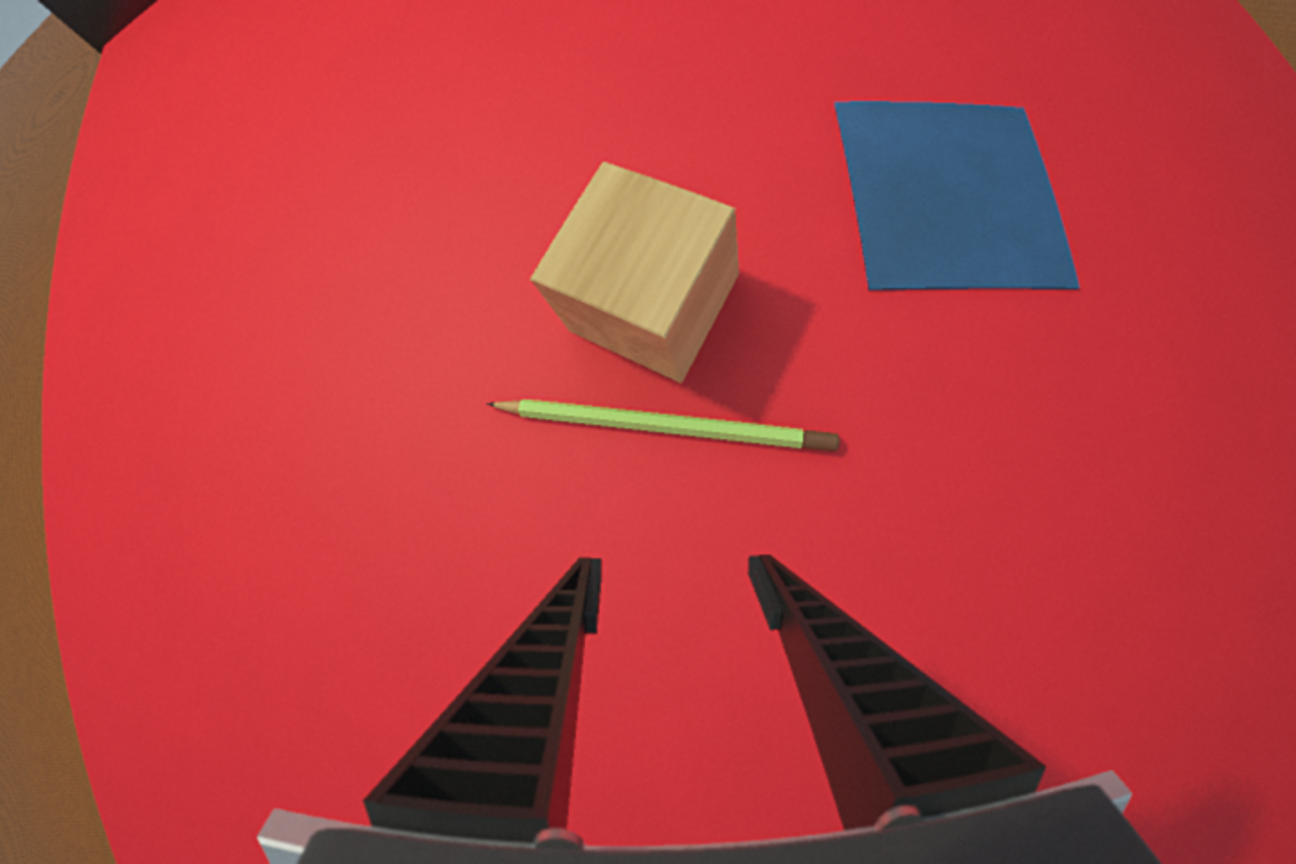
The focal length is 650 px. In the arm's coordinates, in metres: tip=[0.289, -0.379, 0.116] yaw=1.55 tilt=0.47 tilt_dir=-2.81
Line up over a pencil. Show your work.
Pencil: at (674, 423)
Going straight down, the gripper lands at: (705, 566)
Offset right in the picture ≈ -0.010 m
Offset up in the picture ≈ 0.055 m
Picture right, in the arm's axes = (cos(yaw), sin(yaw)) = (cos(1.55), sin(1.55)) = (0.021, 1.000)
Picture up, in the arm's axes = (-sin(yaw), cos(yaw)) = (-1.000, 0.021)
Move = offset right × picture right + offset up × picture up = -0.010 × (0.021, 1.000) + 0.055 × (-1.000, 0.021) = (-0.055, -0.009) m
Goal = tip + move = (0.289, -0.379) + (-0.055, -0.009) = (0.234, -0.388) m
Distance to move = √((-0.055)² + (-0.009)²) = 0.056 m
Lined up already (within 0.02 m)? 0.056 ≥ 0.02, so no
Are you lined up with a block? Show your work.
Block: at (641, 269)
Going straight down, the gripper lands at: (705, 566)
Offset right in the picture ≈ -0.015 m
Offset up in the picture ≈ 0.099 m
Picture right, in the arm's axes = (cos(yaw), sin(yaw)) = (cos(1.55), sin(1.55)) = (0.021, 1.000)
Picture up, in the arm's axes = (-sin(yaw), cos(yaw)) = (-1.000, 0.021)
Move = offset right × picture right + offset up × picture up = -0.015 × (0.021, 1.000) + 0.099 × (-1.000, 0.021) = (-0.099, -0.013) m
Goal = tip + move = (0.289, -0.379) + (-0.099, -0.013) = (0.190, -0.392) m
Distance to move = √((-0.099)² + (-0.013)²) = 0.100 m
Lined up (within 0.02 m)? 0.100 ≥ 0.02, so no
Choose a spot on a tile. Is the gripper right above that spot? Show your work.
Tile: at (953, 198)
Going straight down, the gripper lands at: (705, 566)
Offset right in the picture ≈ 0.120 m
Offset up in the picture ≈ 0.155 m
Picture right, in the arm's axes = (cos(yaw), sin(yaw)) = (cos(1.55), sin(1.55)) = (0.021, 1.000)
Picture up, in the arm's axes = (-sin(yaw), cos(yaw)) = (-1.000, 0.021)
Move = offset right × picture right + offset up × picture up = 0.120 × (0.021, 1.000) + 0.155 × (-1.000, 0.021) = (-0.152, 0.123) m
Goal = tip + move = (0.289, -0.379) + (-0.152, 0.123) = (0.137, -0.256) m
Distance to move = √((-0.152)² + 0.123²) = 0.196 m
Lined up (within 0.02 m)? 0.196 ≥ 0.02, so no
